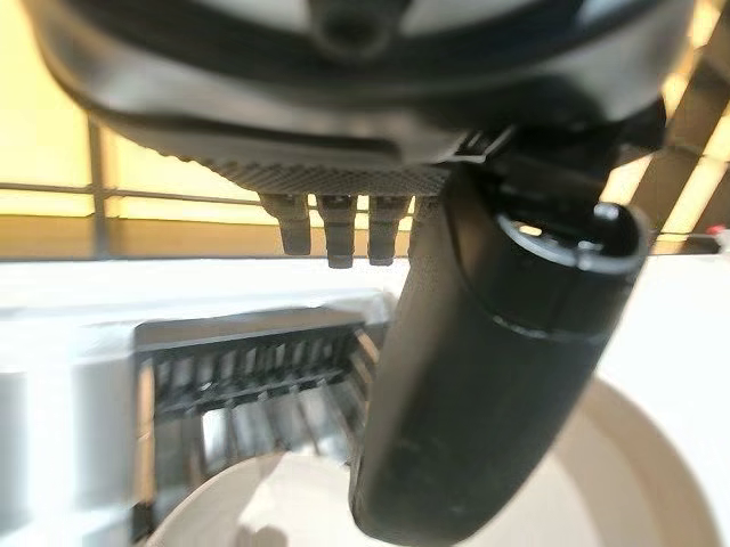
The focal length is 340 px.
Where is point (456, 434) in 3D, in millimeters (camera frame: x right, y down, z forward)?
(15, 29, 68)

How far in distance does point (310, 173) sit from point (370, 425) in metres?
0.06

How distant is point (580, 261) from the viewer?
0.166 ft

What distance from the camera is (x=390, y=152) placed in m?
0.06

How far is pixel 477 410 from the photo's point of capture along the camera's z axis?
0.06 metres

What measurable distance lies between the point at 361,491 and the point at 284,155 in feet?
0.27

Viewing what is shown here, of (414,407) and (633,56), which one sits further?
(414,407)

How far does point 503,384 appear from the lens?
6.0 cm

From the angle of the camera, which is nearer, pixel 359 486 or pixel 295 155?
pixel 295 155

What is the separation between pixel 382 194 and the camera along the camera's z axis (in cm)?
7.7

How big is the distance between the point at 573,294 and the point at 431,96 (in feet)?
0.12

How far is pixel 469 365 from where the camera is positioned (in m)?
0.06

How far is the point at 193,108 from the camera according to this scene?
0.159 feet

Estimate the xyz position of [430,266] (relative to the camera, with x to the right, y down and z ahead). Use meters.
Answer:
(0.009, -0.004, 0.062)

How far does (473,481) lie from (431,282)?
0.146 feet

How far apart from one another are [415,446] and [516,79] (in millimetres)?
67

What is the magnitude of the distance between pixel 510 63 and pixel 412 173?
0.03 meters

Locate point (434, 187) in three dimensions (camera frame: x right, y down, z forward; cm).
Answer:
(1.1, -2.0, 6.9)

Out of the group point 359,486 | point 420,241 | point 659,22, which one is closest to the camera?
point 659,22

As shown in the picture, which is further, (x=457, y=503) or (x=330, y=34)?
(x=457, y=503)

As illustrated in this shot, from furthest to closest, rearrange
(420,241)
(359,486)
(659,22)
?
(359,486) → (420,241) → (659,22)

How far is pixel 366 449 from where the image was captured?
0.278 ft

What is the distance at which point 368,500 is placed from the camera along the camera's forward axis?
0.09 meters
